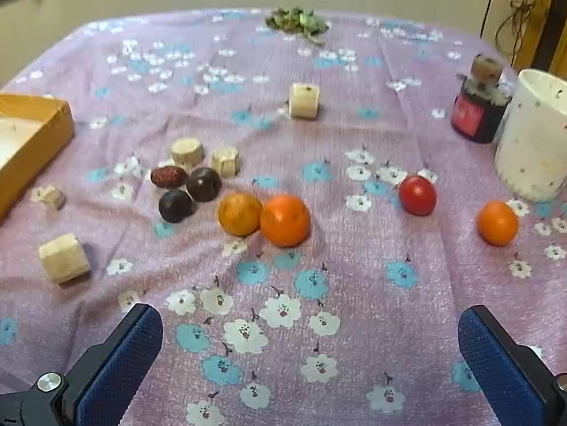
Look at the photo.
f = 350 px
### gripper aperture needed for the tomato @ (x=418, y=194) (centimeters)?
3.2 centimetres

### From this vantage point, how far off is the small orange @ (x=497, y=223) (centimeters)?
24.3 centimetres

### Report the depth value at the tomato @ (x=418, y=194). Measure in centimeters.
26.3 centimetres

